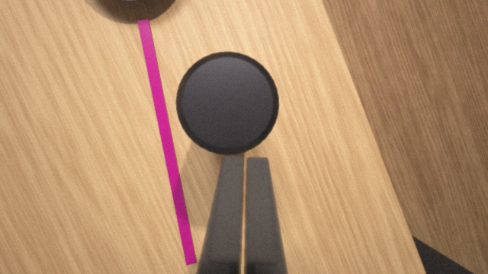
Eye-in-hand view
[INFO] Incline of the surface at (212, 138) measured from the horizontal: 0 deg
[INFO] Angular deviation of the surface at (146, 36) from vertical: 90 deg
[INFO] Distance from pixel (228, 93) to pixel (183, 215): 176 millimeters
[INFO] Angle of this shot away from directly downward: 5 deg
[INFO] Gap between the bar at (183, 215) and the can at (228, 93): 34 millimeters
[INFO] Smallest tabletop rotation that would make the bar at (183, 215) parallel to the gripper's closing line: 78 deg
